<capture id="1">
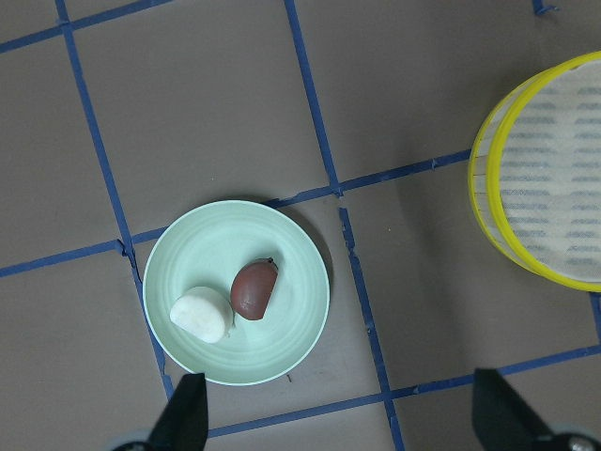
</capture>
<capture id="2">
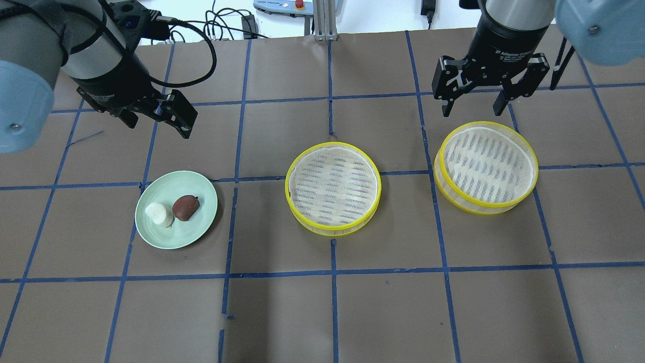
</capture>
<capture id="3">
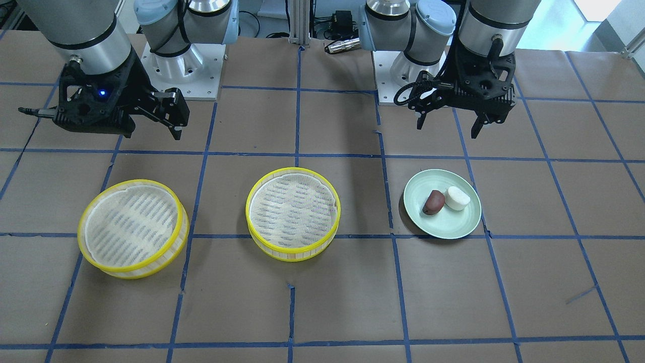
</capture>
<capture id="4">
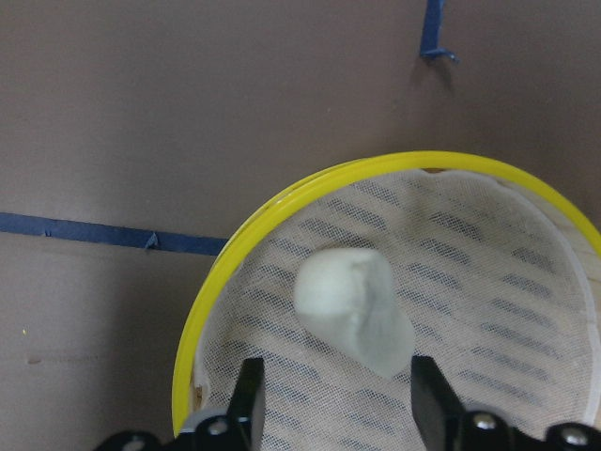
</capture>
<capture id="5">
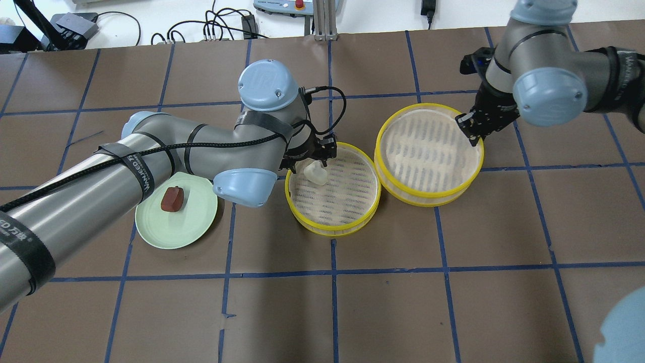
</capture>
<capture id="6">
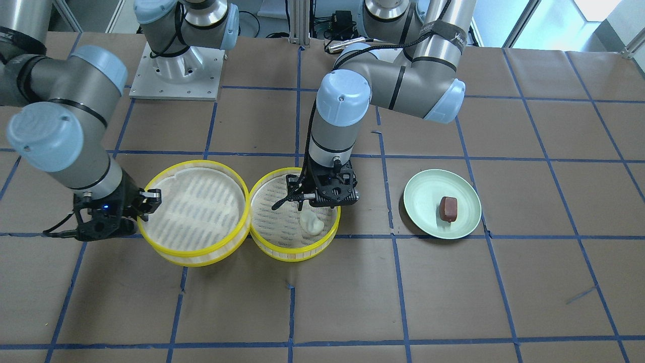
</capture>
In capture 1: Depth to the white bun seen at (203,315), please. The white bun seen at (203,315) is at a depth of 17.9 inches.
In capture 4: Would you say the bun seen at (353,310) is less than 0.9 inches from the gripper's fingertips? No.
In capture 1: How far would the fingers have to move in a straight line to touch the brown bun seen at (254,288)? The distance separating the brown bun seen at (254,288) from the fingertips is 11.6 inches.
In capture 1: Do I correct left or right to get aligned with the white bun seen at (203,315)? Aligning the TCP with the white bun seen at (203,315) requires a shift to the left.
